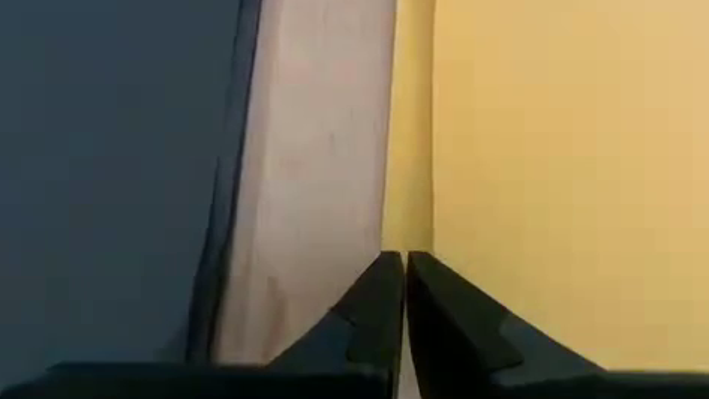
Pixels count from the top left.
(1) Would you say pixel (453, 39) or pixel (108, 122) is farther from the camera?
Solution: pixel (453, 39)
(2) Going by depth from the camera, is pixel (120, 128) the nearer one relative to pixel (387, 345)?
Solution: No
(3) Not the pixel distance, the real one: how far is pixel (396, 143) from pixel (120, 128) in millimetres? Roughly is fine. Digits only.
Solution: 67
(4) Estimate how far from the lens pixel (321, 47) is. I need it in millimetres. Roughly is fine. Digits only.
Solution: 128
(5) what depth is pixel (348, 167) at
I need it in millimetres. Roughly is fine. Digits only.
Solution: 123
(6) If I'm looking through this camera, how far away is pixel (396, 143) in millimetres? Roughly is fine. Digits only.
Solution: 126
